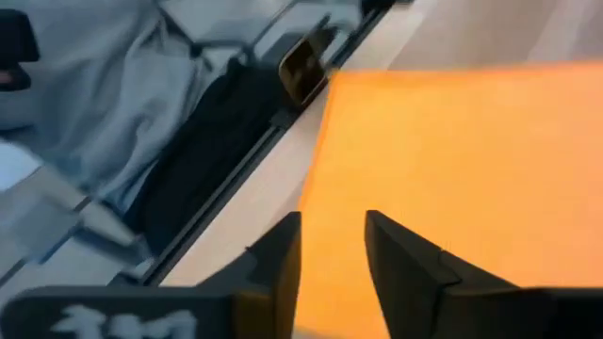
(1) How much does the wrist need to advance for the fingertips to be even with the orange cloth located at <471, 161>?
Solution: 8.2 cm
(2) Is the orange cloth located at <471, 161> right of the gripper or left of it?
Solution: right
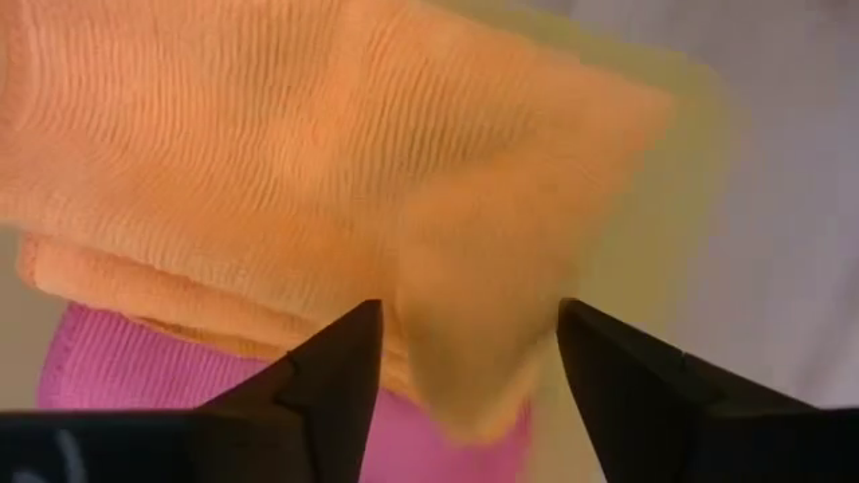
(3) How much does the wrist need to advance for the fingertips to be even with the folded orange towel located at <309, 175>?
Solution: 3.4 cm
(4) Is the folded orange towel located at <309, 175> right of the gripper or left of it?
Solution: left
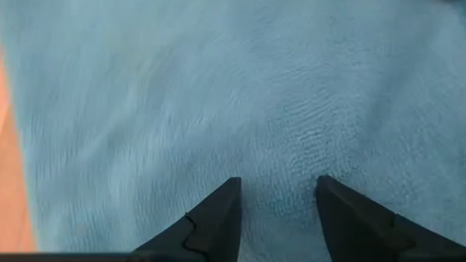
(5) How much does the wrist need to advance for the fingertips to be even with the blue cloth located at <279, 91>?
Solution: 1.9 cm
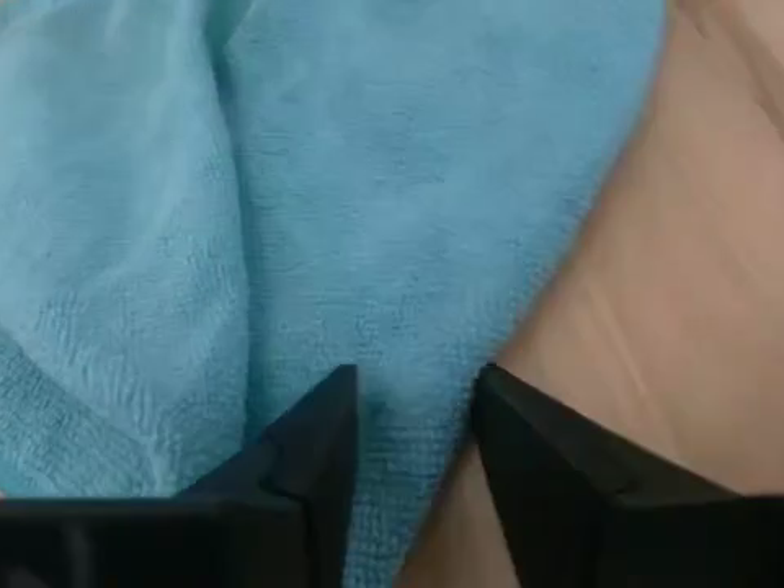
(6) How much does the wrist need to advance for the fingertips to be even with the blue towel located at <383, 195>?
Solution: 3.3 cm
